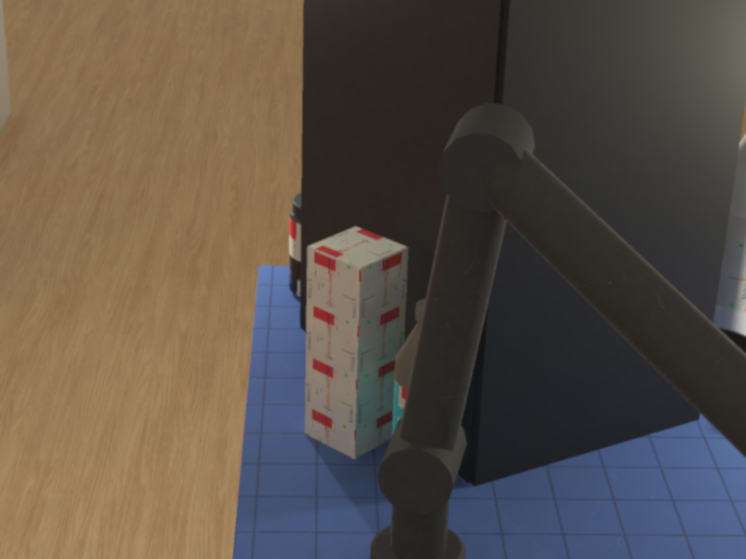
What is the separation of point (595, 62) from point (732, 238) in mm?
435

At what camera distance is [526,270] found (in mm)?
1320

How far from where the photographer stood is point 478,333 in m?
1.147

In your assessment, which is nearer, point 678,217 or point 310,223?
point 678,217

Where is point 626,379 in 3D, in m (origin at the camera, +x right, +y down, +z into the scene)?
(0.243, 0.096, 1.441)

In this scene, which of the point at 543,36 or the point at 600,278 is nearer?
the point at 600,278

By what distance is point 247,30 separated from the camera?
192.45 inches

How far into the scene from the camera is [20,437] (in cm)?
262.9

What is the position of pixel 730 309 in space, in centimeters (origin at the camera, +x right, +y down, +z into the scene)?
(39.5, 3.3, 165.6)

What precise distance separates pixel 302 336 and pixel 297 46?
10.511ft

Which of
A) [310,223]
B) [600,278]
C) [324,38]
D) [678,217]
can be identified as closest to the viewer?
[600,278]

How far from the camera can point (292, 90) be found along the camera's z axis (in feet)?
14.291

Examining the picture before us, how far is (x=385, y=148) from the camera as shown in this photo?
1.417 m

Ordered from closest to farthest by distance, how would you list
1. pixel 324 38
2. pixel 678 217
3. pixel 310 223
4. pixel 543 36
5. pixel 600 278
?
1. pixel 600 278
2. pixel 543 36
3. pixel 678 217
4. pixel 324 38
5. pixel 310 223

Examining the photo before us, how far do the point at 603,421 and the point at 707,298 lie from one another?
156mm

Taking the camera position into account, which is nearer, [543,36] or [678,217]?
[543,36]

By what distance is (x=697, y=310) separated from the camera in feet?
3.190

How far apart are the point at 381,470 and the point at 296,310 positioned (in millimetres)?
540

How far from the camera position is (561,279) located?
4.413 ft

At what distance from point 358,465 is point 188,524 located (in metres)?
1.051

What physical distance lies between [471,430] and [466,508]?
0.070 metres

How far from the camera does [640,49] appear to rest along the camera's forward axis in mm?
1283

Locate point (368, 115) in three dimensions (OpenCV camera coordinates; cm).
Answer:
(-0.4, -15.7, 143.4)
